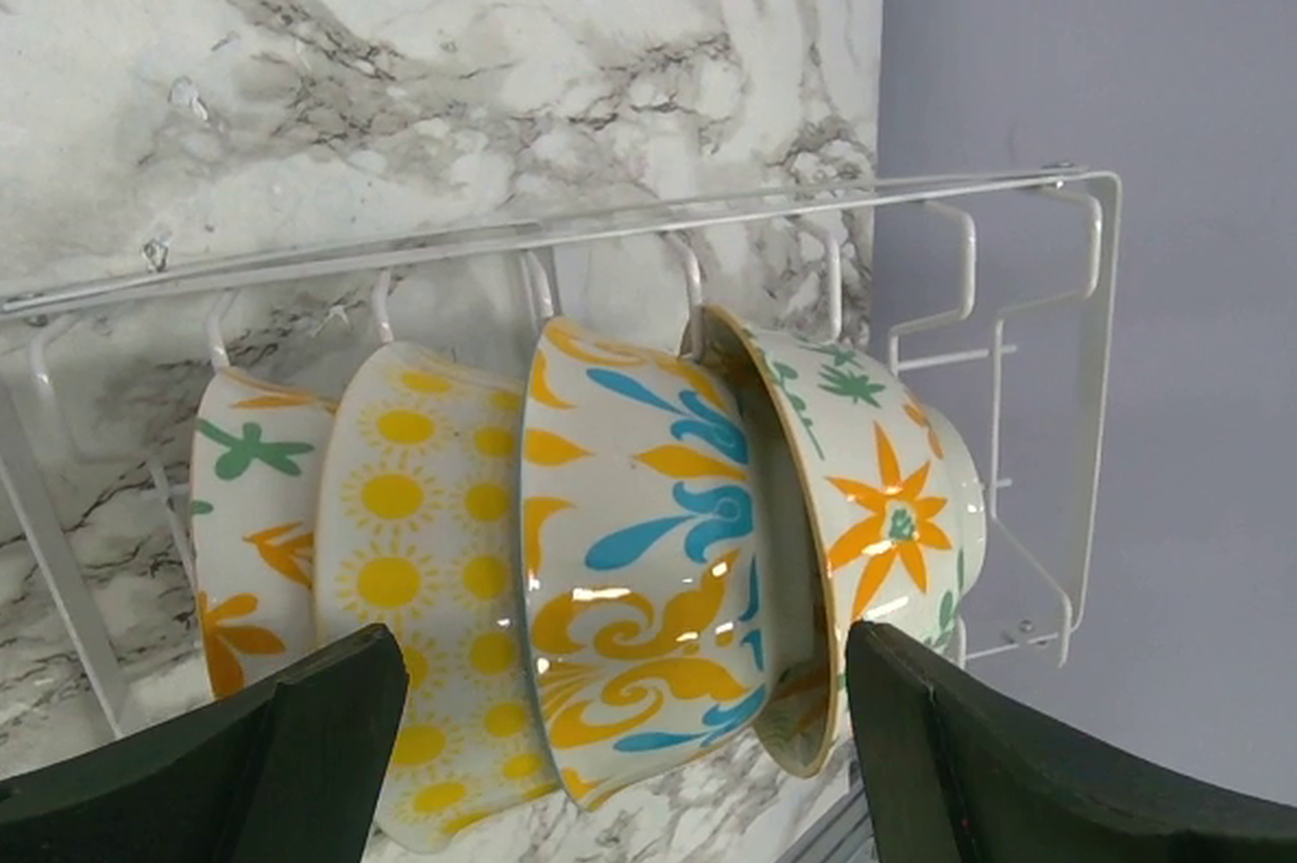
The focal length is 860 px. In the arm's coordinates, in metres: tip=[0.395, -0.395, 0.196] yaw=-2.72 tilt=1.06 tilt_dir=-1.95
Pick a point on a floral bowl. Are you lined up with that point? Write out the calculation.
Floral bowl: pixel (417, 513)
Going straight down, the gripper lands at: (562, 624)
Error right in the picture ≈ -0.013 m
Error up in the picture ≈ 0.021 m
Picture right, in the arm's axes = (cos(yaw), sin(yaw)) = (cos(-2.72), sin(-2.72)) = (-0.912, -0.409)
Picture up, in the arm's axes = (-sin(yaw), cos(yaw)) = (0.409, -0.912)
Move = error right × picture right + error up × picture up = -0.013 × (-0.912, -0.409) + 0.021 × (0.409, -0.912) = (0.020, -0.014) m
Target = tip + move = (0.395, -0.395) + (0.020, -0.014) = (0.415, -0.409) m
Length of the move = √(0.020² + (-0.014)²) = 0.024 m
Lined up (within 0.02 m)? 0.024 ≥ 0.02, so no
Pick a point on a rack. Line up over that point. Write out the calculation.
Rack: pixel (1071, 186)
Going straight down, the gripper lands at: (562, 624)
Error right in the picture ≈ 0.168 m
Error up in the picture ≈ 0.094 m
Picture right, in the arm's axes = (cos(yaw), sin(yaw)) = (cos(-2.72), sin(-2.72)) = (-0.912, -0.409)
Picture up, in the arm's axes = (-sin(yaw), cos(yaw)) = (0.409, -0.912)
Move = error right × picture right + error up × picture up = 0.168 × (-0.912, -0.409) + 0.094 × (0.409, -0.912) = (-0.115, -0.154) m
Target = tip + move = (0.395, -0.395) + (-0.115, -0.154) = (0.280, -0.549) m
Length of the move = √((-0.115)² + (-0.154)²) = 0.192 m
Lined up to begin with (within 0.02 m)? 0.192 ≥ 0.02, so no
